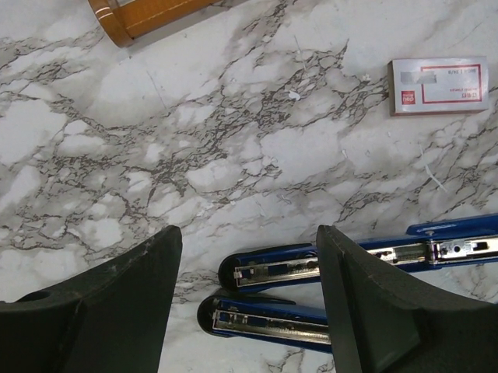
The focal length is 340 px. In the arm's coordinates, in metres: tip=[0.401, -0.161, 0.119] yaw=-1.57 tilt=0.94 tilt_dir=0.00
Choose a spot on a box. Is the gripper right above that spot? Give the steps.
Box: at (439, 85)
Spot straight below the gripper: (255, 224)
Gap right in the picture ≈ 0.132 m
Gap up in the picture ≈ 0.099 m
Picture right, in the arm's axes = (cos(yaw), sin(yaw)) = (cos(-1.57), sin(-1.57)) = (0.001, -1.000)
Picture up, in the arm's axes = (-sin(yaw), cos(yaw)) = (1.000, 0.001)
Move = gap right × picture right + gap up × picture up = 0.132 × (0.001, -1.000) + 0.099 × (1.000, 0.001) = (0.099, -0.132) m
Goal = tip + move = (0.401, -0.161) + (0.099, -0.132) = (0.500, -0.293) m
Length of the move = √(0.099² + (-0.132)²) = 0.165 m
Lined up (within 0.02 m)? 0.165 ≥ 0.02, so no
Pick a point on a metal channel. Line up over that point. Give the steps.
Metal channel: at (230, 322)
Spot straight below the gripper: (255, 224)
Gap right in the picture ≈ -0.016 m
Gap up in the picture ≈ -0.063 m
Picture right, in the arm's axes = (cos(yaw), sin(yaw)) = (cos(-1.57), sin(-1.57)) = (0.001, -1.000)
Picture up, in the arm's axes = (-sin(yaw), cos(yaw)) = (1.000, 0.001)
Move = gap right × picture right + gap up × picture up = -0.016 × (0.001, -1.000) + (-0.063) × (1.000, 0.001) = (-0.063, 0.016) m
Goal = tip + move = (0.401, -0.161) + (-0.063, 0.016) = (0.338, -0.145) m
Length of the move = √((-0.063)² + 0.016²) = 0.065 m
Already lined up (within 0.02 m)? 0.065 ≥ 0.02, so no
